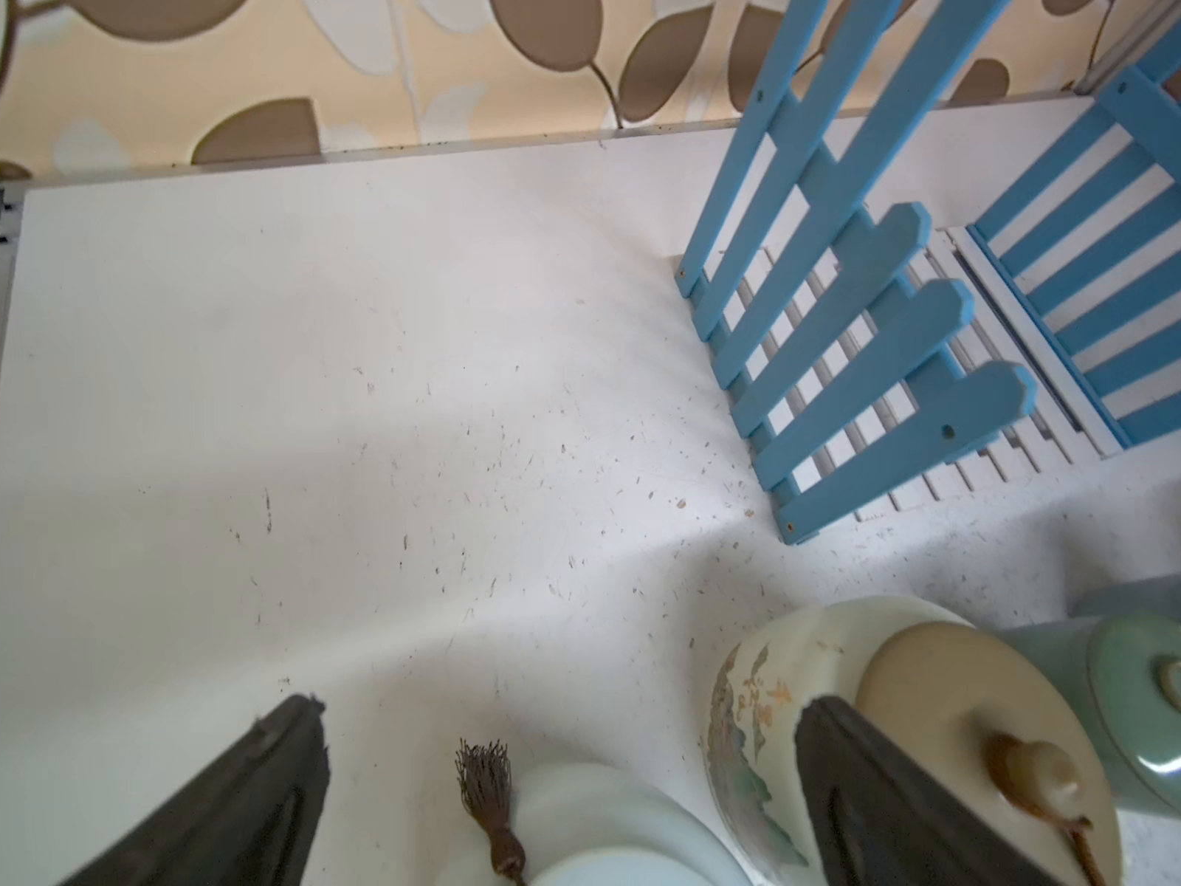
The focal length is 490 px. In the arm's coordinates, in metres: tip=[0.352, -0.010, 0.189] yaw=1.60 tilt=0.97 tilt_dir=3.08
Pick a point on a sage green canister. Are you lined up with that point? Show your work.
Sage green canister: pixel (1096, 659)
Going straight down, the gripper lands at: (521, 723)
Gap right in the image ≈ 0.254 m
Gap up in the image ≈ 0.022 m
Image right, in the arm's axes = (cos(yaw), sin(yaw)) = (cos(1.60), sin(1.60)) = (-0.029, 1.000)
Image up, in the arm's axes = (-sin(yaw), cos(yaw)) = (-1.000, -0.029)
Move = gap right × image right + gap up × image up = 0.254 × (-0.029, 1.000) + 0.022 × (-1.000, -0.029) = (-0.029, 0.253) m
New position = tip + move = (0.352, -0.010) + (-0.029, 0.253) = (0.323, 0.243) m
Distance to move = √((-0.029)² + 0.253²) = 0.255 m
Lined up (within 0.02 m)? 0.255 ≥ 0.02, so no
